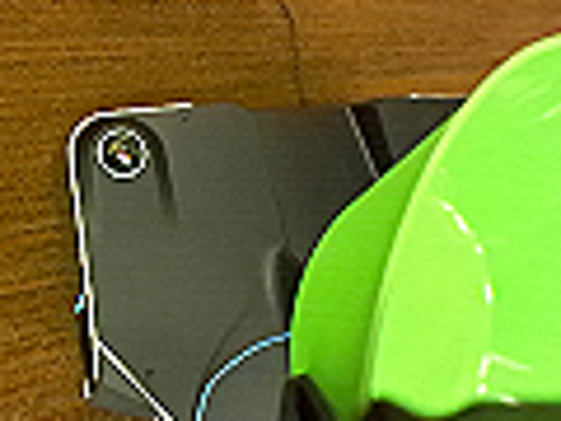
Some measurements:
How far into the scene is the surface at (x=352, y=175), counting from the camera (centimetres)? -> 60.9
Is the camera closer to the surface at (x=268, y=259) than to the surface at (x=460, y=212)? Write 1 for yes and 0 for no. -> 0
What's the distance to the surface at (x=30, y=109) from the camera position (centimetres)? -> 58.8
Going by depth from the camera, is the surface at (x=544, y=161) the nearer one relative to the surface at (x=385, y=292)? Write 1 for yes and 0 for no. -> 0
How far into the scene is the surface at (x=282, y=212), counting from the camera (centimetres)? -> 54.5
